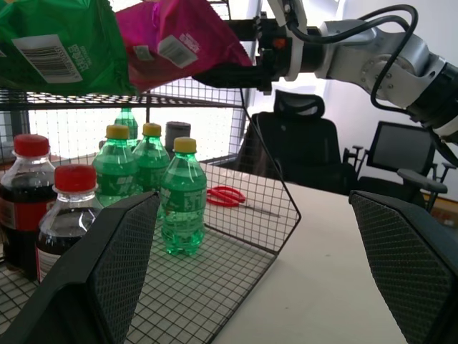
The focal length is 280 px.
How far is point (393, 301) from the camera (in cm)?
7.7
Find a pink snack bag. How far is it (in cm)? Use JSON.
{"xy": [175, 39], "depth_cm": 24.1}
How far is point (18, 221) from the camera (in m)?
0.281
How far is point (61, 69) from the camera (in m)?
0.168
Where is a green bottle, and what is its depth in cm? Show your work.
Location: (183, 184)
Opposite edges: (180, 252), (185, 137)
Size in pixels = √((185 − 180)² + (252 − 137)²) = 115 px
Actual size ≈ 15.8 cm
Depth = focal length × actual size / size in pixels = 280 × 15.8 / 115 = 38.5 cm
